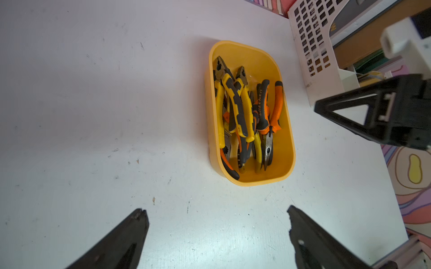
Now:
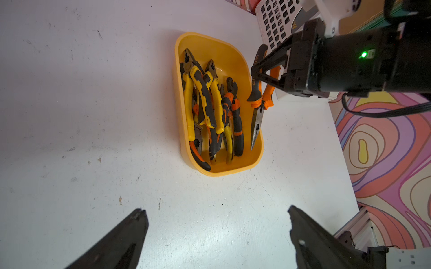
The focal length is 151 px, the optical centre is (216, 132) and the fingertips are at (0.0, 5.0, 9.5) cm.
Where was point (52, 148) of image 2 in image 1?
[100, 148]
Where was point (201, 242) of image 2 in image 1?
[225, 251]
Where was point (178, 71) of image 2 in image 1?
[211, 79]
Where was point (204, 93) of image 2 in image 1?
[236, 101]
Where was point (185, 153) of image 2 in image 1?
[215, 160]
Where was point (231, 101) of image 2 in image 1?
[261, 108]
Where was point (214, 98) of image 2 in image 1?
[244, 106]
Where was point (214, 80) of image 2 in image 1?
[245, 87]
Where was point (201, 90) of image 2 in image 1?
[233, 98]
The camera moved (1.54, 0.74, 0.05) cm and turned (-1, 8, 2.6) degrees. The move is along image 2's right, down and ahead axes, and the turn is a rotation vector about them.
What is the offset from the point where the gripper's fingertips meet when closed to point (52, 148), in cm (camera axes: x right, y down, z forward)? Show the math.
Same point in image 1: (100, 148)
Lens distortion: small, but non-square pixels can throw off triangulation
Depth by eye ≈ 19.7 cm
Right of the camera = (x - centre x) × depth / focal length = (52 - 216) × 19.7 / 151 = -21.4 cm
Down from the camera = (y - centre y) × depth / focal length = (148 - 132) × 19.7 / 151 = 2.1 cm
From the fingertips = (right, down, depth) - fingertips = (-21.4, 2.1, 19.7) - (0.0, 5.0, 9.5) = (-21.4, -2.9, 10.2) cm
Is that point where the fingertips would close? no
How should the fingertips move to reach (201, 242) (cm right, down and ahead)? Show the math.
Same point in image 1: (225, 251)
Lens distortion: small
Without the rotation = (225, 251) rotated by (1, -8, -2.6) degrees = (209, 247)
Disparity in x = 209 - 201 = 8 px, too small to triangulate
Depth by eye ≈ 26.5 cm
Right of the camera ≈ -2.7 cm
Down from the camera ≈ 18.2 cm
From the fingertips = (right, down, depth) - fingertips = (-2.7, 18.2, 26.5) - (0.0, 5.0, 9.5) = (-2.7, 13.2, 17.0) cm
Is that point where the fingertips would close? no
